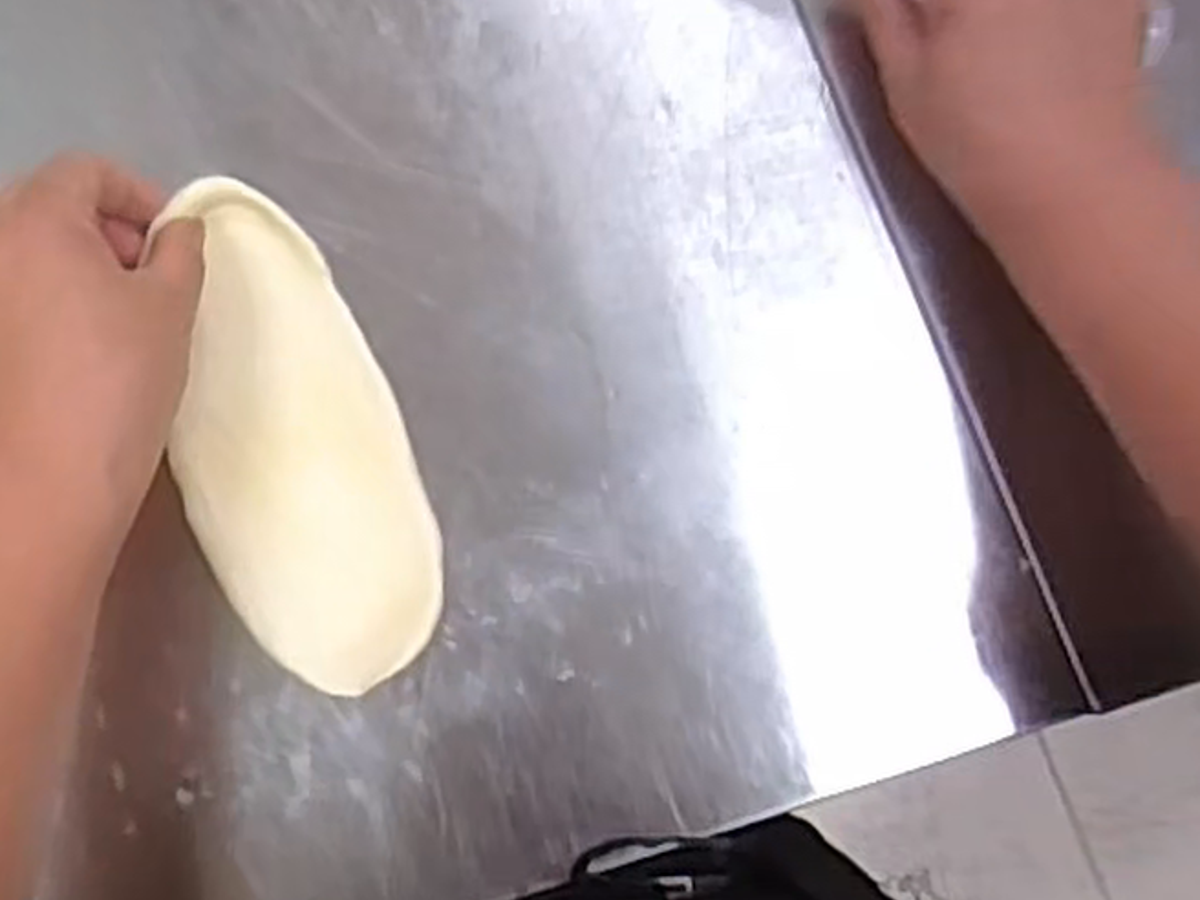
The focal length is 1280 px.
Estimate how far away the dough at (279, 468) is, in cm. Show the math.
Opposite edges: (195, 179), (365, 695)
Actual span ≈ 17.7 cm
Span in the image = √((365 - 195)² + (695 - 179)²) = 543 px
Distance = focal length × actual span / span in the image = 1280 × 17.7 / 543 = 41.7 cm
